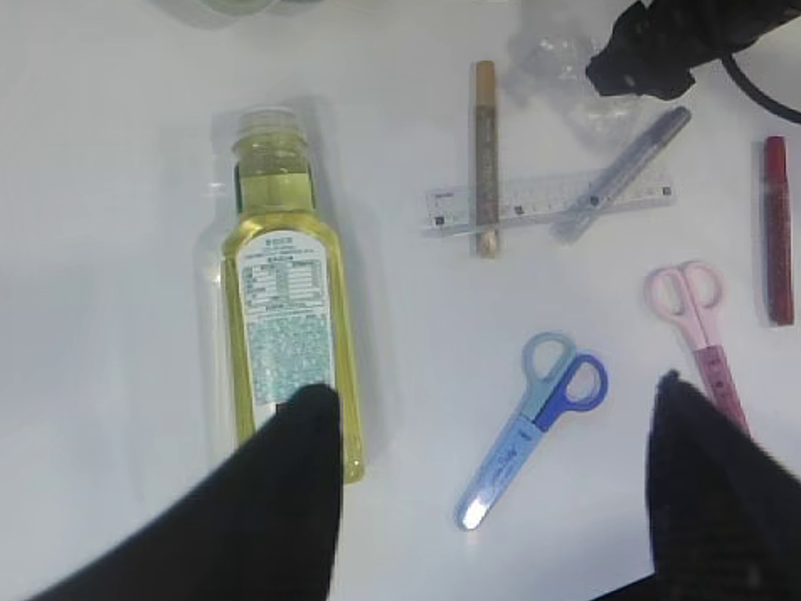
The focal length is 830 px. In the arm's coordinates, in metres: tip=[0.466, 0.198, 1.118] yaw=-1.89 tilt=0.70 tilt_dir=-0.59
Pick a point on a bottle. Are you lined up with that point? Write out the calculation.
Bottle: pixel (288, 320)
Where the gripper would land, going straight down: (341, 467)
Error right in the picture ≈ -0.034 m
Error up in the picture ≈ 0.067 m
Picture right, in the arm's axes = (cos(yaw), sin(yaw)) = (cos(-1.89), sin(-1.89)) = (-0.314, -0.949)
Picture up, in the arm's axes = (-sin(yaw), cos(yaw)) = (0.949, -0.314)
Move = error right × picture right + error up × picture up = -0.034 × (-0.314, -0.949) + 0.067 × (0.949, -0.314) = (0.074, 0.011) m
New position = tip + move = (0.466, 0.198) + (0.074, 0.011) = (0.540, 0.209) m
Length of the move = √(0.074² + 0.011²) = 0.075 m
Lined up (within 0.02 m)? 0.075 ≥ 0.02, so no
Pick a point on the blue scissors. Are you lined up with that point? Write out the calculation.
Blue scissors: pixel (546, 401)
Where the gripper would land, going straight down: (341, 467)
Error right in the picture ≈ 0.115 m
Error up in the picture ≈ 0.038 m
Picture right, in the arm's axes = (cos(yaw), sin(yaw)) = (cos(-1.89), sin(-1.89)) = (-0.314, -0.949)
Picture up, in the arm's axes = (-sin(yaw), cos(yaw)) = (0.949, -0.314)
Move = error right × picture right + error up × picture up = 0.115 × (-0.314, -0.949) + 0.038 × (0.949, -0.314) = (0.000, -0.121) m
New position = tip + move = (0.466, 0.198) + (0.000, -0.121) = (0.466, 0.077) m
Length of the move = √(0.000² + (-0.121)²) = 0.121 m
Lined up (within 0.02 m)? 0.121 ≥ 0.02, so no
